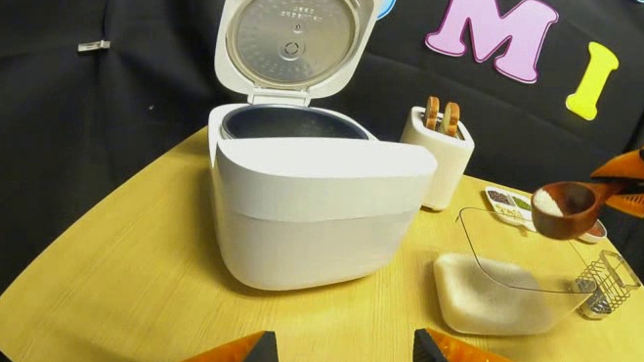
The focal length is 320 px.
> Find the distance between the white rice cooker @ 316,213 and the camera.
10.7 inches
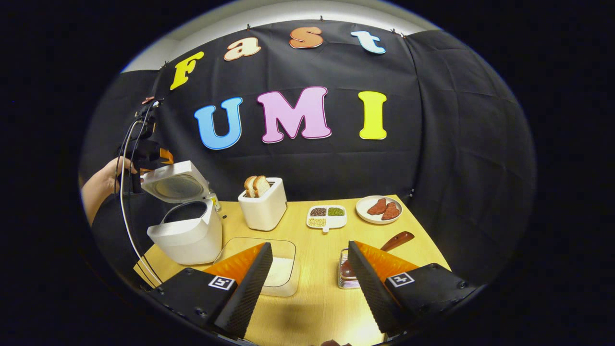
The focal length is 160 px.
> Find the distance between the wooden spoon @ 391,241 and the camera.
8.9 inches
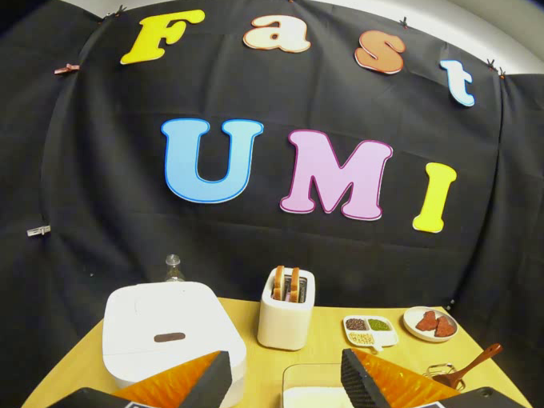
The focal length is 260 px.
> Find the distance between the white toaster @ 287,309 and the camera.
20.5 inches
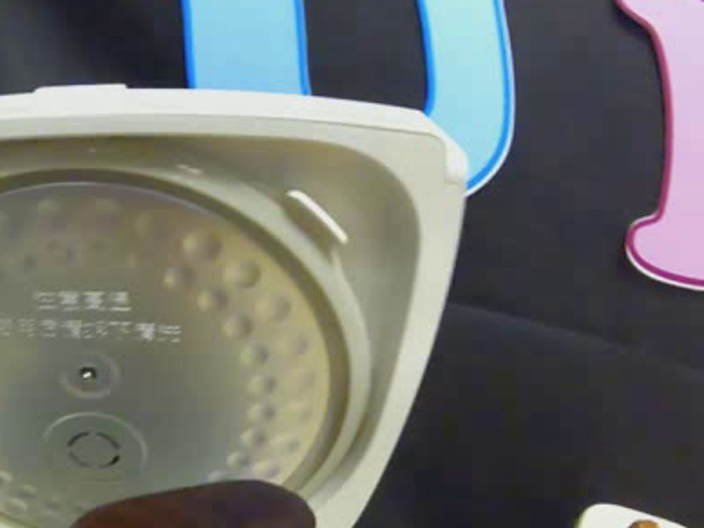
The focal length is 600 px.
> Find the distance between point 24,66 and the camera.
21.3 inches
